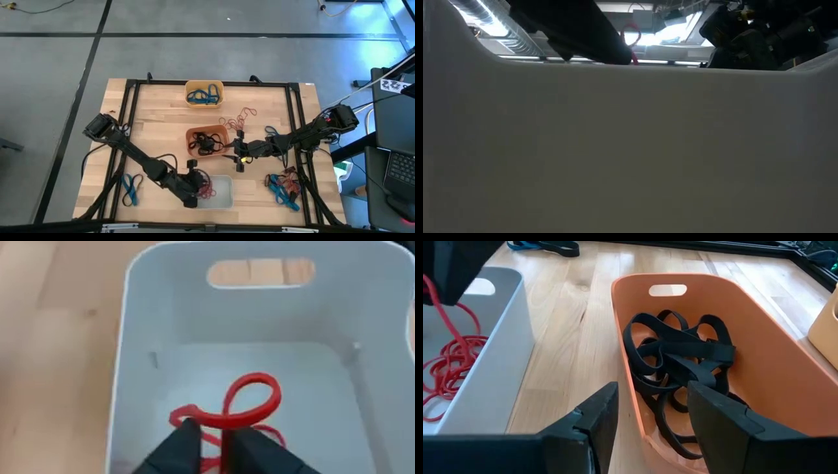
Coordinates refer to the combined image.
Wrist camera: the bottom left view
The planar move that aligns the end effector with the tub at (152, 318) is 0.024 m to the left and 0.018 m up.
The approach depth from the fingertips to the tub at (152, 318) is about 0.102 m.
